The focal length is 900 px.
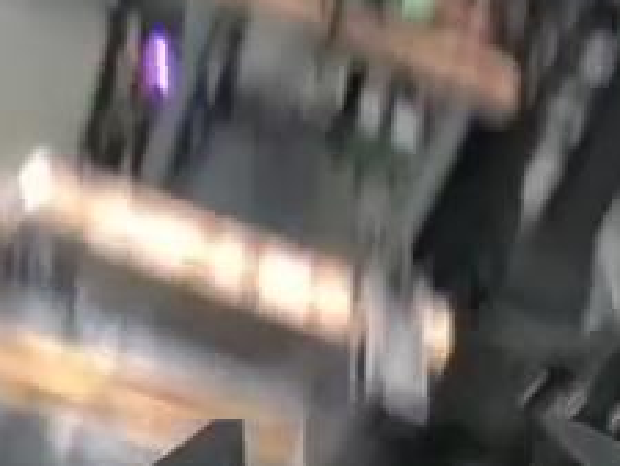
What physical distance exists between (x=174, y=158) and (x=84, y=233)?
1610 mm

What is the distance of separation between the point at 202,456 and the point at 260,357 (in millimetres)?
576

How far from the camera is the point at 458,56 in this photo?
183.6 cm

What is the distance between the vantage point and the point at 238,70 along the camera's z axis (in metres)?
3.07

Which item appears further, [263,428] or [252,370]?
[252,370]

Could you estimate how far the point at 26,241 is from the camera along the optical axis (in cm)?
66.9

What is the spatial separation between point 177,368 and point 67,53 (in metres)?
3.08

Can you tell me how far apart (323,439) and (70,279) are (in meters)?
0.22

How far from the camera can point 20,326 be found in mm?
591

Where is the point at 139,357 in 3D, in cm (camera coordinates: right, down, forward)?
(-11.8, 8.6, 61.2)

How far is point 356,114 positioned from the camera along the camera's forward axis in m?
2.93

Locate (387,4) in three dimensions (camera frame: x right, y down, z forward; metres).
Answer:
(0.164, -0.483, 1.949)

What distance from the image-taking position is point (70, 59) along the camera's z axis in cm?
343.9

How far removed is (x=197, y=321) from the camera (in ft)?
2.21

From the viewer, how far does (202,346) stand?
64.9 cm

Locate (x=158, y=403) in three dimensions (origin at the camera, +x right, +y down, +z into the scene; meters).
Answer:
(-0.099, 0.112, 0.576)

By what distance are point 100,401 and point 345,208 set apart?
1931mm

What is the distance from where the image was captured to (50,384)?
55.4 cm

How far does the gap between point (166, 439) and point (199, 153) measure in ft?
6.43
